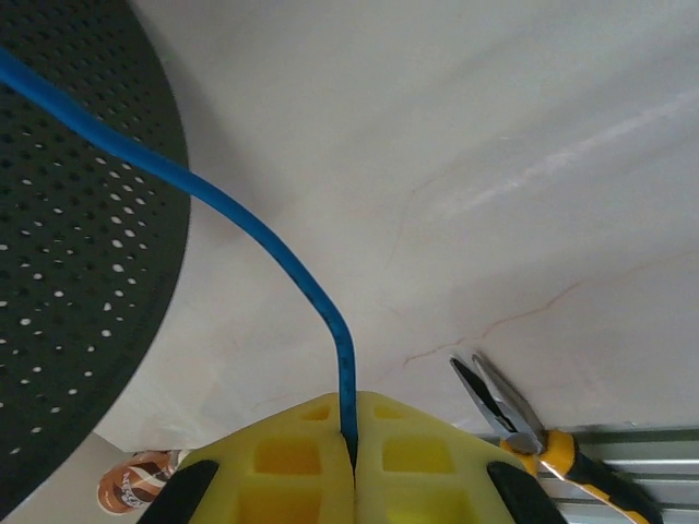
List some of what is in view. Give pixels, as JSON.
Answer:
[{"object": "blue cable", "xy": [218, 207]}]

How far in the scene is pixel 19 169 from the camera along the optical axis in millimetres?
93

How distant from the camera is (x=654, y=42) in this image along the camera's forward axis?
3.84 inches

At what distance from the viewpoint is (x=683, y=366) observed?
156mm

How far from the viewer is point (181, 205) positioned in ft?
0.398

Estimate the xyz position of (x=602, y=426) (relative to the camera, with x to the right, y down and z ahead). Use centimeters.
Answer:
(11.6, 7.5, 19.4)

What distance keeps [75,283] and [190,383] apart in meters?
0.254

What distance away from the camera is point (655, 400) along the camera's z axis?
6.76 inches

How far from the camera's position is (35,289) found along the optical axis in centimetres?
9.0

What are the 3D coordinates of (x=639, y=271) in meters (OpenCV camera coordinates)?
(0.094, 0.003, 0.137)

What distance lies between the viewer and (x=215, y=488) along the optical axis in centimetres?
5.8

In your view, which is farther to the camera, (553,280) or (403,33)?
(553,280)

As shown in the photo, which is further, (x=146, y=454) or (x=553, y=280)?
(x=146, y=454)

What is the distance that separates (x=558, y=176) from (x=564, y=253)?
0.030 meters

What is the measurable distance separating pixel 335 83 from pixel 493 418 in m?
0.167

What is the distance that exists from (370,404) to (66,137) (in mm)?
94

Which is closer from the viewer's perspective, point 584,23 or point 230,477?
point 230,477

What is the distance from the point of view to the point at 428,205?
148mm
